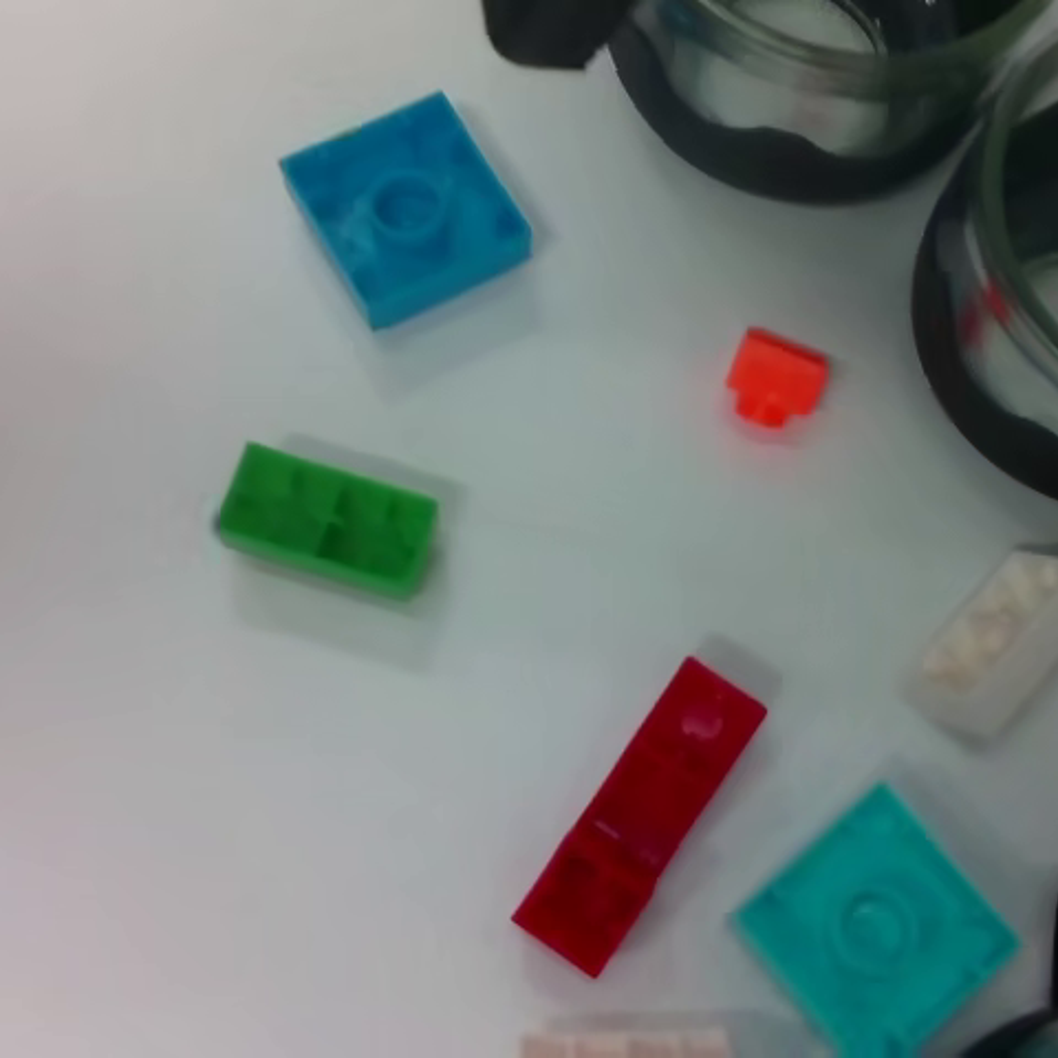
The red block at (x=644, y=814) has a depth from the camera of 8.0 inches.
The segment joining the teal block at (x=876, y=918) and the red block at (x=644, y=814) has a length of 1.5 inches.
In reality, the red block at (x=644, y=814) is 0.6 inches wide.
